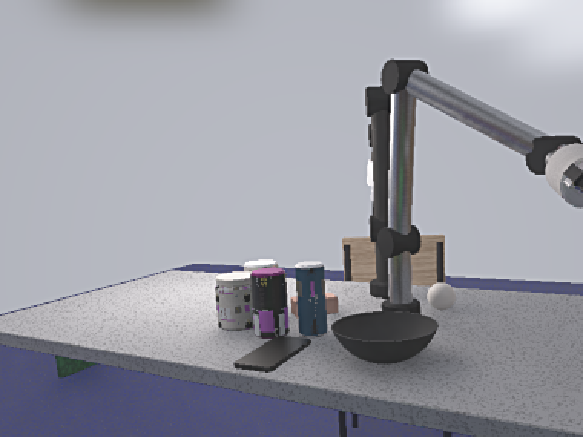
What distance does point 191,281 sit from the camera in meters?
1.59

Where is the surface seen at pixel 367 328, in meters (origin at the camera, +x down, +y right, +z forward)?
(0.191, 0.131, 0.932)

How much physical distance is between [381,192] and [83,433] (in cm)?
202.1

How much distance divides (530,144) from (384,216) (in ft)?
1.40

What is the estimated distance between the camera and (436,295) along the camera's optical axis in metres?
1.09

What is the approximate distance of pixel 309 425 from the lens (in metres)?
2.42

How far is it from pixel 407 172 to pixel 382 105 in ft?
0.75

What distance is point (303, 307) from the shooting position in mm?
983

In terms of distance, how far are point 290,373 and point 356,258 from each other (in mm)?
1507

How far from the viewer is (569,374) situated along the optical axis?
74.1cm

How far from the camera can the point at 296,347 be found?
3.000 feet

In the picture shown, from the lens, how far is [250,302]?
1.06m

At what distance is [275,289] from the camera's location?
98.6 centimetres

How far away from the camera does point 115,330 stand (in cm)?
112.3

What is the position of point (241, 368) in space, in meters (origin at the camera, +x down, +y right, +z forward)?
(0.237, -0.078, 0.850)

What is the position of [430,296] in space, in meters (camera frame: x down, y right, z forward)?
(0.161, 0.284, 1.104)
